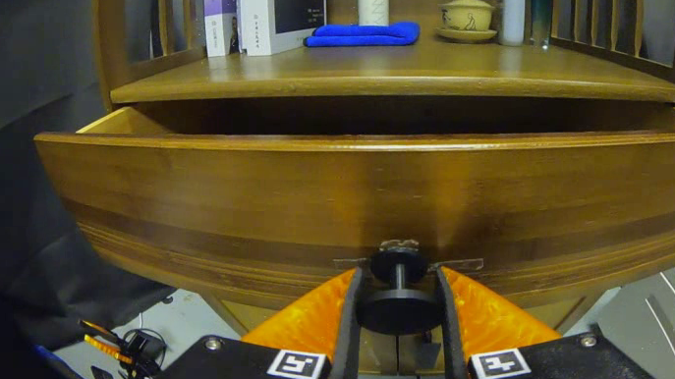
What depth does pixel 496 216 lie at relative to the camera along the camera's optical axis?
0.428ft

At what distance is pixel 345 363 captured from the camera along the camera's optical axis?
7.9cm

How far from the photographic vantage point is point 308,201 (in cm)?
14.3

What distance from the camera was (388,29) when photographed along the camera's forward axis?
0.34 meters

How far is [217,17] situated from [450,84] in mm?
332

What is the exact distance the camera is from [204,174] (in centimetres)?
14.6

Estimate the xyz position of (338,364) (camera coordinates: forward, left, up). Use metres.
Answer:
(0.078, 0.003, -0.057)

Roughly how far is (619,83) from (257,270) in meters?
0.29

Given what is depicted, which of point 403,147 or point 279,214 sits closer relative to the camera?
point 403,147

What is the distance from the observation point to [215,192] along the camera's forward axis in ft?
0.50

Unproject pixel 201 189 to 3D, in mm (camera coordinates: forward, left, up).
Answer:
(153, 68, -2)

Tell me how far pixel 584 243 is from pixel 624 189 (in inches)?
1.62

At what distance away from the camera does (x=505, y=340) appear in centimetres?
7.7

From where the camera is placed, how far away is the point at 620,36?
8.63 inches

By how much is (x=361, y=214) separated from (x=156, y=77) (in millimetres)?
282

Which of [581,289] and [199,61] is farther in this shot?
[199,61]

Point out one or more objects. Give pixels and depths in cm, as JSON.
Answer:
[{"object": "glazed ceramic lidded cup", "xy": [468, 12], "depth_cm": 32.2}, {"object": "smooth wooden countertop", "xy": [400, 74], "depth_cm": 19.8}, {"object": "soft blue cloth", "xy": [363, 34], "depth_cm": 34.8}, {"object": "brown varnished wooden drawer", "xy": [390, 198], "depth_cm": 13.4}]

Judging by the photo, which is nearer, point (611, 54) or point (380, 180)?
point (380, 180)
